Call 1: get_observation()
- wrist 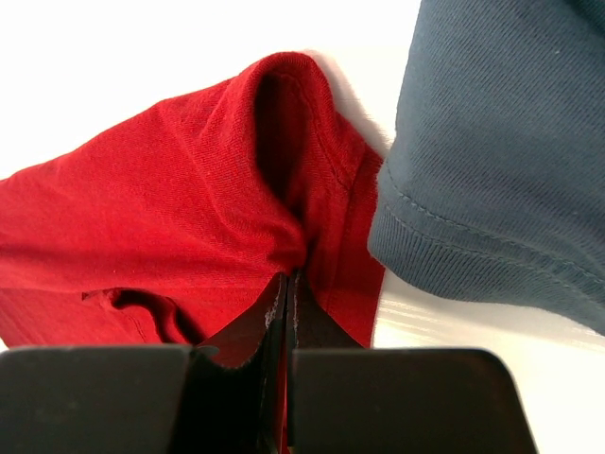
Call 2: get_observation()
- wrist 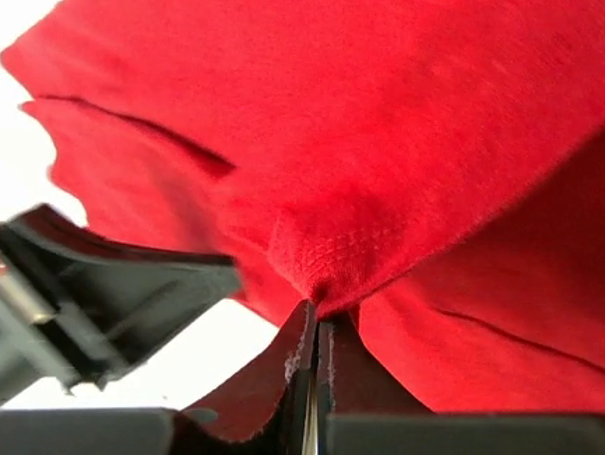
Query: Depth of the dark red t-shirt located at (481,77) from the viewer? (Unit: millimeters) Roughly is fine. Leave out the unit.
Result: 129
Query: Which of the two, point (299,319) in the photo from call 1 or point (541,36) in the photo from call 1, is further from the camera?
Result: point (299,319) in the photo from call 1
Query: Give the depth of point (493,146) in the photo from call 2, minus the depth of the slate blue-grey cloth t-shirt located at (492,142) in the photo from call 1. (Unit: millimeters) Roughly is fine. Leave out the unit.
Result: 51
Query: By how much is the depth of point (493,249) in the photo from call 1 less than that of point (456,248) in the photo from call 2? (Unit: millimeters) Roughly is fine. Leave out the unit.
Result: 71
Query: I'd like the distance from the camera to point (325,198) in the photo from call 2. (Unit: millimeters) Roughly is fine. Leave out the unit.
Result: 177
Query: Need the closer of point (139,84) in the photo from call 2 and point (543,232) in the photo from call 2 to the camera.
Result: point (543,232) in the photo from call 2
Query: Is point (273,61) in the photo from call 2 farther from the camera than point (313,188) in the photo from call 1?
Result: yes
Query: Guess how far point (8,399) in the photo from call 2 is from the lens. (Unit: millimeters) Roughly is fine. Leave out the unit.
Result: 295
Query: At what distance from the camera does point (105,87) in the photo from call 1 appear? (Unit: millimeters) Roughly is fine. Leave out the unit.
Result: 178
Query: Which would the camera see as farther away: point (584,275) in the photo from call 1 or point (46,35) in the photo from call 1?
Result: point (46,35) in the photo from call 1
